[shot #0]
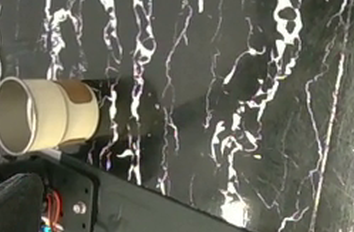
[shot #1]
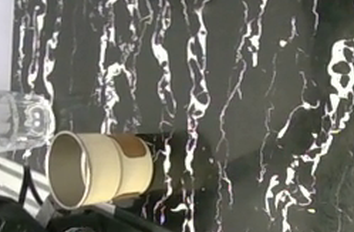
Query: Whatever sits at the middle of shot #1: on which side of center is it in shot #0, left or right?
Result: left
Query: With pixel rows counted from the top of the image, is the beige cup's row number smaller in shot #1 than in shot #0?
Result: no
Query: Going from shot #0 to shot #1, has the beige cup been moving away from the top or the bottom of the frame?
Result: the top
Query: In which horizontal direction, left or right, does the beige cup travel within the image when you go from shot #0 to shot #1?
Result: right
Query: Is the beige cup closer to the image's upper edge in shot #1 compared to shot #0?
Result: no
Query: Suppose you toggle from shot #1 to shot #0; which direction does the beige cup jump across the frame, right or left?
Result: left
